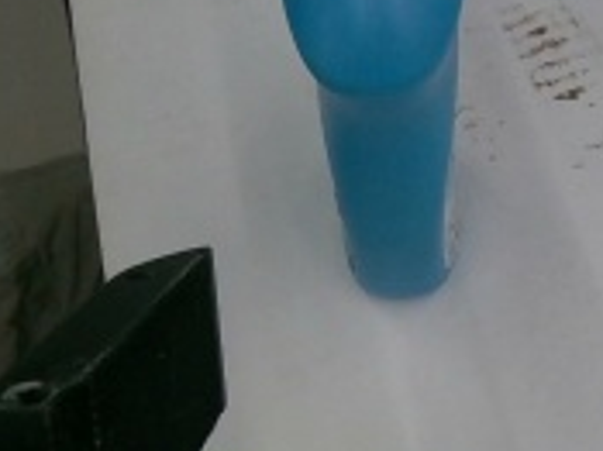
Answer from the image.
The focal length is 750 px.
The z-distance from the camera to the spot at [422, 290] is 12 in.
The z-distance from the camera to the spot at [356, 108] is 8 in.
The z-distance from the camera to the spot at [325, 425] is 12 in.
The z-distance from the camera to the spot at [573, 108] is 14 in.
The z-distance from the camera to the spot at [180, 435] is 4 in.
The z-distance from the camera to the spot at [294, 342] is 13 in.
